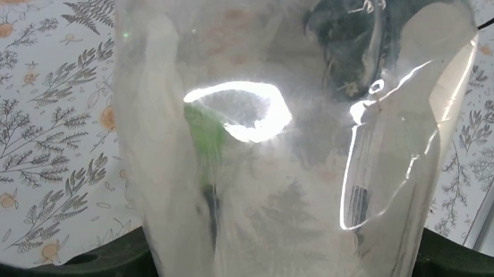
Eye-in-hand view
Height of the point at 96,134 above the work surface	0.0 cm.
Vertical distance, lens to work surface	34.6 cm.
